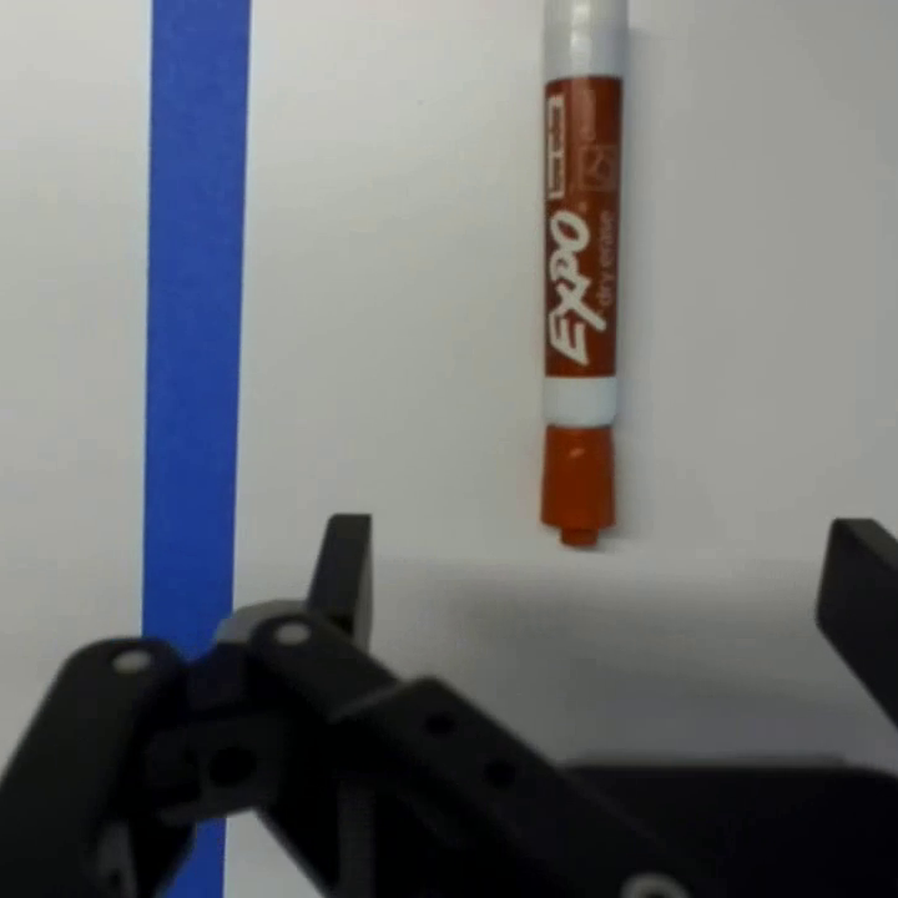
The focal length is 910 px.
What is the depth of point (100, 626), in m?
0.24
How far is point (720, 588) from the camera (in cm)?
22.7
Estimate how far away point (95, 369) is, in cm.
23.2
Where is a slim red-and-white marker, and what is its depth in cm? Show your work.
Position in the image: (581, 275)
Endpoints: (545, 274), (619, 275)
Size in the image = √((619 - 545)² + (275 - 274)²) = 74 px
Physical size ≈ 1.7 cm
Depth = focal length × physical size / size in the image = 910 × 1.7 / 74 = 20.9 cm
